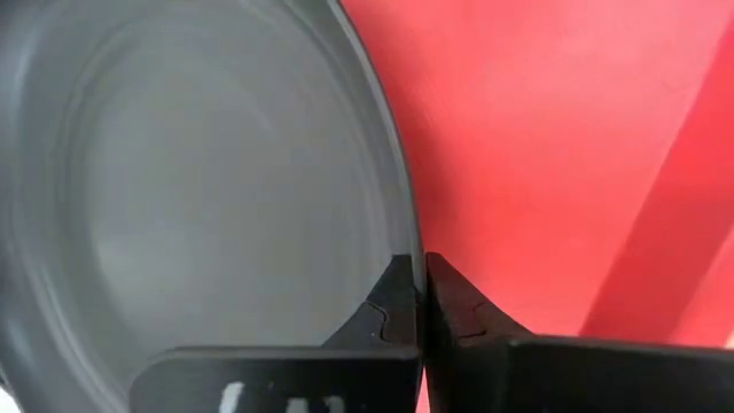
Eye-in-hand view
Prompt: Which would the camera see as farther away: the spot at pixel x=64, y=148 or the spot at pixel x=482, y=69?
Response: the spot at pixel x=64, y=148

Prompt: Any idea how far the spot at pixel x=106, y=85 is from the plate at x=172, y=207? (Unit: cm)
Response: 5.7 cm

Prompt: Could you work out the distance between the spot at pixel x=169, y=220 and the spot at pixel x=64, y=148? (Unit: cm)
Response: 6.4 cm

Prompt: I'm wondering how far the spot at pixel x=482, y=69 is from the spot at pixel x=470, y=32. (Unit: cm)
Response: 1.1 cm

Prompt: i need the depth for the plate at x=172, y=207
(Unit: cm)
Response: 15.3 cm

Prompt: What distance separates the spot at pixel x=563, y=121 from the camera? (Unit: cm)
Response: 10.6 cm

